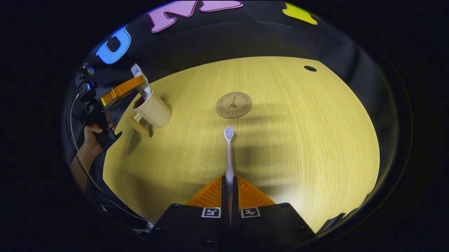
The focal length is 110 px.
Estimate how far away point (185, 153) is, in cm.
23.7
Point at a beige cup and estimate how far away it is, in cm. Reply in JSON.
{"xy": [152, 109], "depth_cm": 25.0}
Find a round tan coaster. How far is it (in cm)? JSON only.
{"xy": [234, 103], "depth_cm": 27.6}
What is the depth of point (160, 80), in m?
0.554
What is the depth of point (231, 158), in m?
0.204
